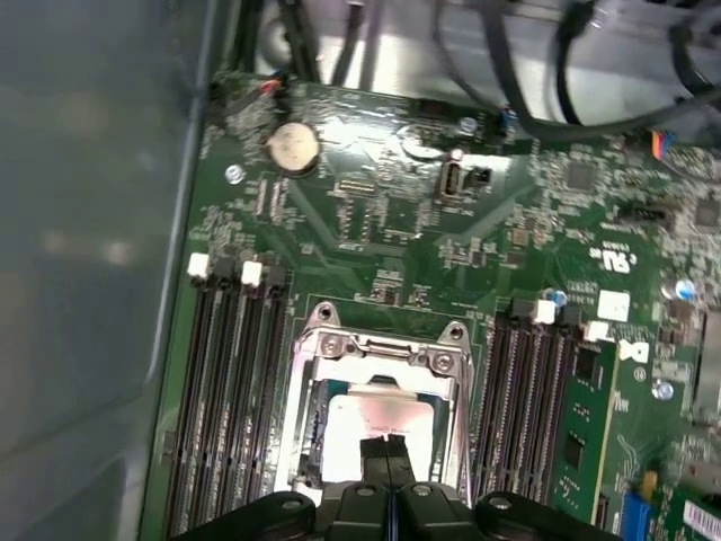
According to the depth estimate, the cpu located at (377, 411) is 18 cm from the camera.
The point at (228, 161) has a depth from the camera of 19 cm.
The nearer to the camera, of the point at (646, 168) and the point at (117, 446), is the point at (117, 446).
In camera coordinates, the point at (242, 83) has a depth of 19 cm.
